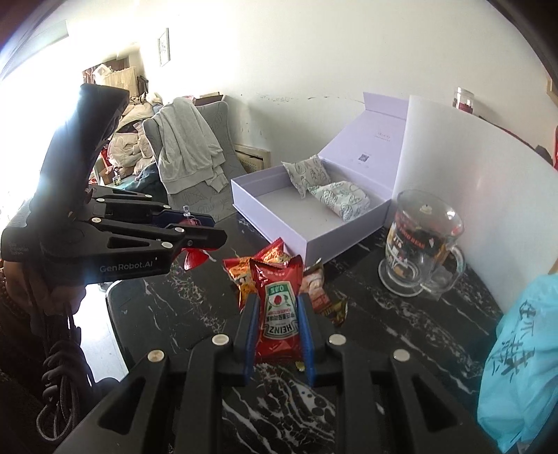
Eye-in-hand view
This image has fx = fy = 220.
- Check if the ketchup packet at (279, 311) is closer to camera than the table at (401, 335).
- yes
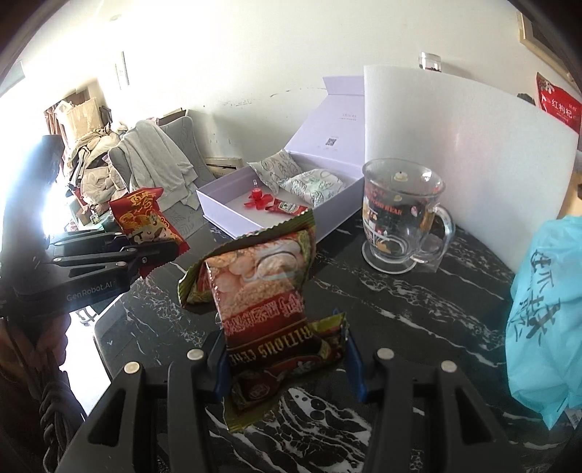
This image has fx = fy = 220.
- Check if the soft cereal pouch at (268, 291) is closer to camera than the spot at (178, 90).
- yes
